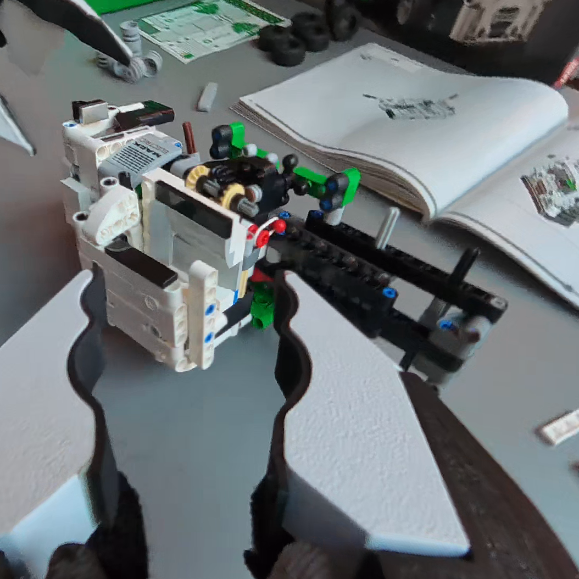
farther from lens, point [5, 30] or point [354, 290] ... Point [5, 30]
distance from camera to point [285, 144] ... 359 millimetres
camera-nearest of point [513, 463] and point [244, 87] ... Point [513, 463]
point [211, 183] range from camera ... 182 millimetres
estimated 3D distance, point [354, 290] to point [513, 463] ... 109 millimetres
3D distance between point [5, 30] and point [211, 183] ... 174 millimetres
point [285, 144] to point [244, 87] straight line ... 93 millimetres
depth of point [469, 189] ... 337 millimetres
